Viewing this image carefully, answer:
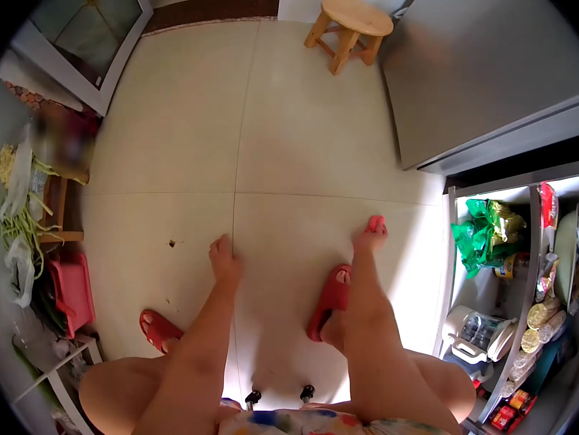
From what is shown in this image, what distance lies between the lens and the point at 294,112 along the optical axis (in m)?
0.695

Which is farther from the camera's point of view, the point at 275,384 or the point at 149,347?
the point at 275,384

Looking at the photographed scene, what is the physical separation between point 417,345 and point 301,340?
48.4 cm

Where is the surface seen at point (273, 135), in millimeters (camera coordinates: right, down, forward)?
(-54, -268, 695)

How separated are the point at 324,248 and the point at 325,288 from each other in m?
0.119

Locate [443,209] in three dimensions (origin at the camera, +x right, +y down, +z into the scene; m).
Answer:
(0.588, -0.037, 0.702)

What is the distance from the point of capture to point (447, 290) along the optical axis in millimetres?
607

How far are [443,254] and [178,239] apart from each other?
937 millimetres

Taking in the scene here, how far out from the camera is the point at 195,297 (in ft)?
1.987

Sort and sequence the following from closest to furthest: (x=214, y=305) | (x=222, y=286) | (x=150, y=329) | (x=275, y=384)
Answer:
1. (x=214, y=305)
2. (x=222, y=286)
3. (x=150, y=329)
4. (x=275, y=384)

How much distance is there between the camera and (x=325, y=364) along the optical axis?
616 millimetres

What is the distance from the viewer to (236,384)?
23.35 inches

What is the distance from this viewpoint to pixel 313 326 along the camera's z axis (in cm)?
60.4

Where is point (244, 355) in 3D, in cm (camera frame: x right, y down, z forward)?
(-14.7, 44.1, 60.5)

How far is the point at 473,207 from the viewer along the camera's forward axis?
0.574 meters

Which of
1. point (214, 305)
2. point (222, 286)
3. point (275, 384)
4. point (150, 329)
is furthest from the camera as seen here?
point (275, 384)

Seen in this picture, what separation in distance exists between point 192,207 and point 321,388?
0.747 metres

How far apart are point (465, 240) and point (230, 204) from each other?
78.4cm

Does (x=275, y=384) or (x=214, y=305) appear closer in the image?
(x=214, y=305)

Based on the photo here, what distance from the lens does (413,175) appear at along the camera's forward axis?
67.7 cm

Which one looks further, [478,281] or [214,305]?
[478,281]

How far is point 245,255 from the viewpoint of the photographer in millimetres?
630

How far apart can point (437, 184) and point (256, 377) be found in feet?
3.096
